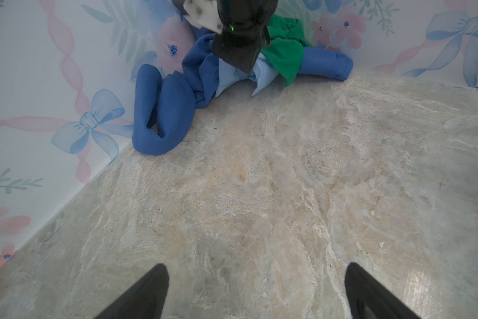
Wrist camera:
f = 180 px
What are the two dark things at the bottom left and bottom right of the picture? The gripper's fingers
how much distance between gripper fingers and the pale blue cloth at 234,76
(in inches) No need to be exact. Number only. 16
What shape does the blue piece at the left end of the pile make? It is bent into a rounded U shape.
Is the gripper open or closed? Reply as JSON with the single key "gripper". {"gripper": "open"}
